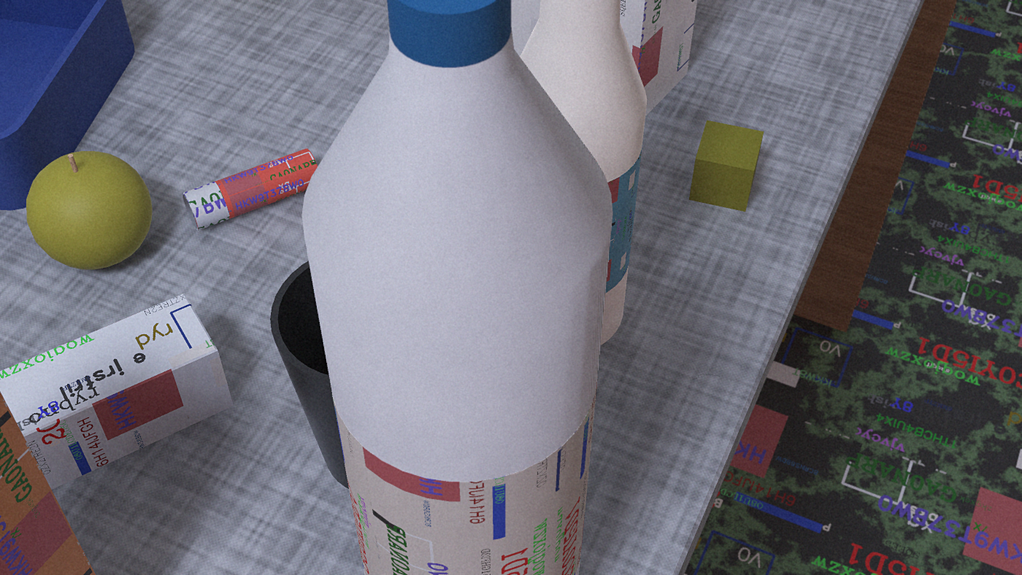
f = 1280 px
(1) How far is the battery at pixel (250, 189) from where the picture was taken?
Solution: 66.5 cm
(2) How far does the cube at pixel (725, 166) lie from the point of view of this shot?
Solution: 66.1 cm
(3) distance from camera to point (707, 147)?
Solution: 66.8 cm
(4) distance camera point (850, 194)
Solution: 139.3 cm
